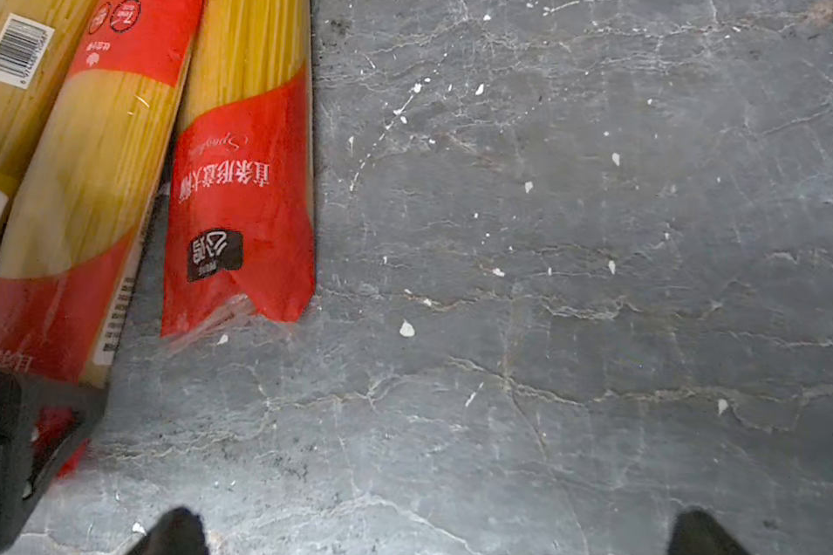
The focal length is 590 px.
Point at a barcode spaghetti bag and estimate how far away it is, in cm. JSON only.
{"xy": [241, 206], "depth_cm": 29.2}
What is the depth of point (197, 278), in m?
0.286
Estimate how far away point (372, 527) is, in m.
0.280
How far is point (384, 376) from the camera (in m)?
0.299
